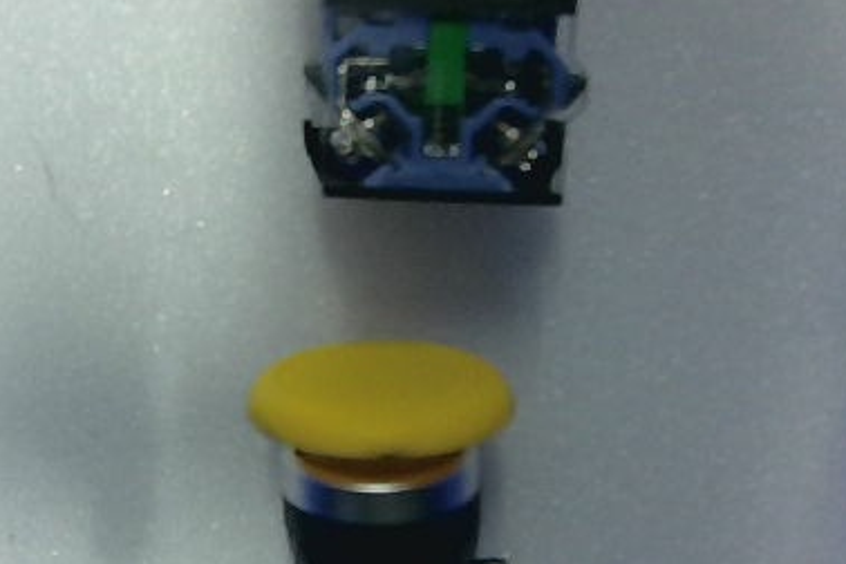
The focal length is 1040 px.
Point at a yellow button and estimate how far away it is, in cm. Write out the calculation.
Pixel: (352, 401)
Edges: (251, 400), (511, 400)
Apparent size = 511 - 251 = 260 px
Physical size ≈ 4.1 cm
Depth = focal length * physical size / apparent size = 1040 * 4.1 / 260 = 16.4 cm
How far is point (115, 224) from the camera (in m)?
0.171
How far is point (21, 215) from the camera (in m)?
0.170
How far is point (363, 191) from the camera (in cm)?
13.9
